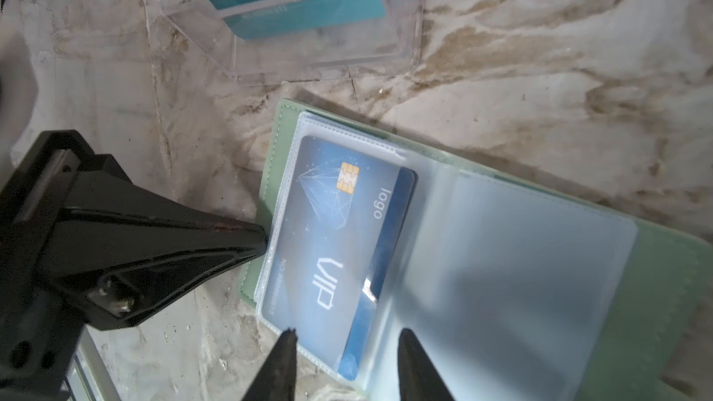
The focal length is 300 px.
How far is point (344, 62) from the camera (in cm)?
13.9
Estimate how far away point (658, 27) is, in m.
0.09
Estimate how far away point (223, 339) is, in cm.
17.6
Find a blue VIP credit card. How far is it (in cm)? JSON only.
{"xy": [351, 191], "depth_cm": 12.6}
